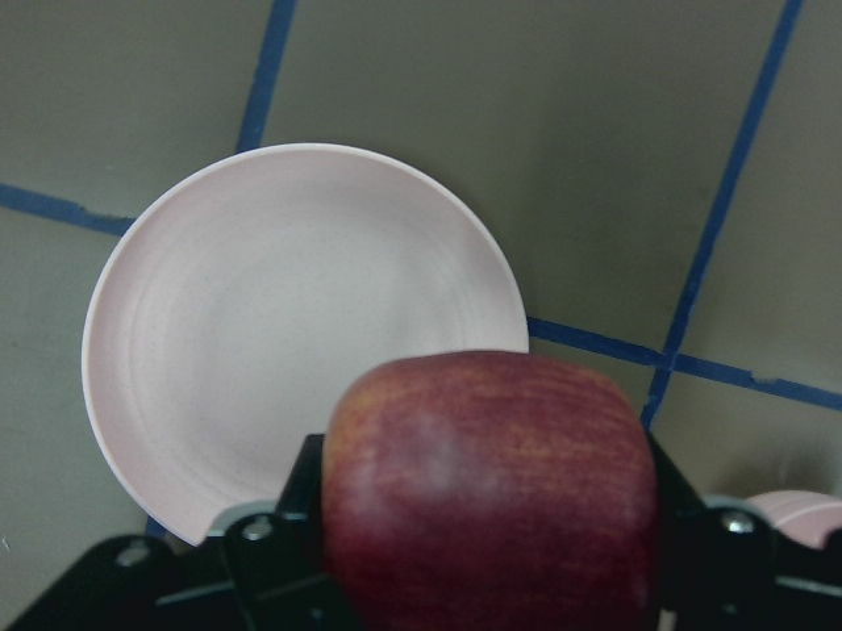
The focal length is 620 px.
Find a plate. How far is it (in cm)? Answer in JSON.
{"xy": [299, 266], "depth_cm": 29.0}
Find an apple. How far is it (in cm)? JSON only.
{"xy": [490, 505], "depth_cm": 11.1}
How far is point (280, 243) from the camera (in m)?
0.29
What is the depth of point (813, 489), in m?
0.37
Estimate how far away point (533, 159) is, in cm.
30.6
